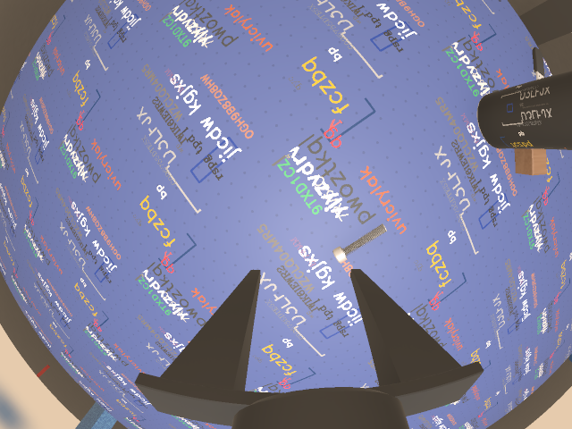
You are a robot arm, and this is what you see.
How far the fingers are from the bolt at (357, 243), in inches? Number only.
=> 2.4
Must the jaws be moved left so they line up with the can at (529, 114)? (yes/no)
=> No.
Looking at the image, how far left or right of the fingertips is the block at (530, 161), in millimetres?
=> right: 216
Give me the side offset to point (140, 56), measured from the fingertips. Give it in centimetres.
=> left: 15.5
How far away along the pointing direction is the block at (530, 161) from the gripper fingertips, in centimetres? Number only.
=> 3.0
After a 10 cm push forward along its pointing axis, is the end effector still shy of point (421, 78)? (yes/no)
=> No.
